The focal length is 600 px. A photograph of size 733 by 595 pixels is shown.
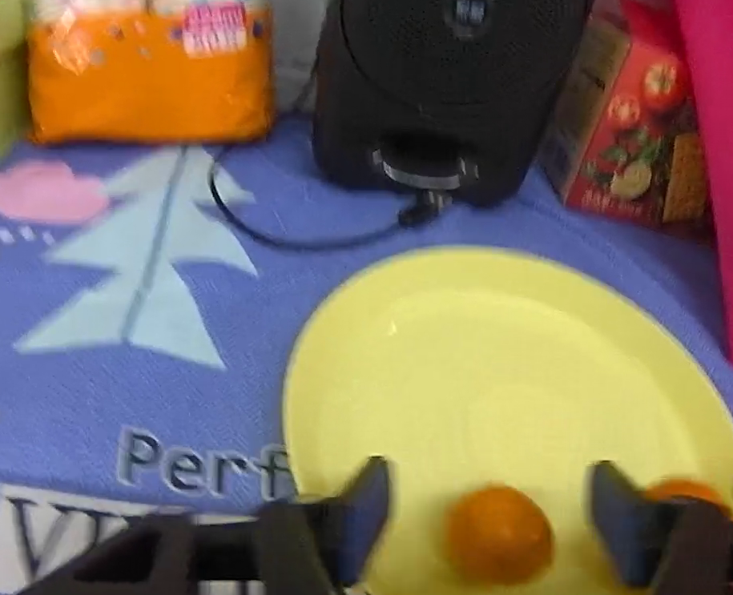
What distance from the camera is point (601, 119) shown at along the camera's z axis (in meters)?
0.305

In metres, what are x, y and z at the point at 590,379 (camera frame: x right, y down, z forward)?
(0.095, 0.035, 0.242)

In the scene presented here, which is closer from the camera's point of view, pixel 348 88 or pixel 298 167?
pixel 348 88

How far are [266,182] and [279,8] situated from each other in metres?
0.146

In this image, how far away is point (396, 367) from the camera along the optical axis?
0.744ft

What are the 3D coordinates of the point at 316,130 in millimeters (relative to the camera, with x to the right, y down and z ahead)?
(-28, -85, 300)

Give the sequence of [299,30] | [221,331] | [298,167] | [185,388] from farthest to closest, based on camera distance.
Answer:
[299,30] → [298,167] → [221,331] → [185,388]

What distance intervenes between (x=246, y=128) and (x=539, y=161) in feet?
0.614

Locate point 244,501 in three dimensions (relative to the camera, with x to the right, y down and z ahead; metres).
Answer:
(-0.040, 0.062, 0.176)

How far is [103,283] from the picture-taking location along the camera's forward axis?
9.07 inches

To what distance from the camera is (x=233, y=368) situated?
0.213m

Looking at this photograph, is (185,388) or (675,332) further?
(675,332)

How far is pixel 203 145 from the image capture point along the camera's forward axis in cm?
31.9

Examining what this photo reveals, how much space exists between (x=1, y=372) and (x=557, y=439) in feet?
0.694

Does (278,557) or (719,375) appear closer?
(278,557)

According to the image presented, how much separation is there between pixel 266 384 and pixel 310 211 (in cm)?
11.0

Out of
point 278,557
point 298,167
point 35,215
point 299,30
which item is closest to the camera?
point 278,557

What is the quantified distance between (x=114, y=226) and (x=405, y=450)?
166 mm

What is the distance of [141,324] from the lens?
0.720ft

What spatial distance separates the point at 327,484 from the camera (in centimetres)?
17.5

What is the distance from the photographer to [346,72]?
273mm

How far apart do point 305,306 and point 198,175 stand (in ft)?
0.346

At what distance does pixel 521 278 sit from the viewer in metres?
0.261
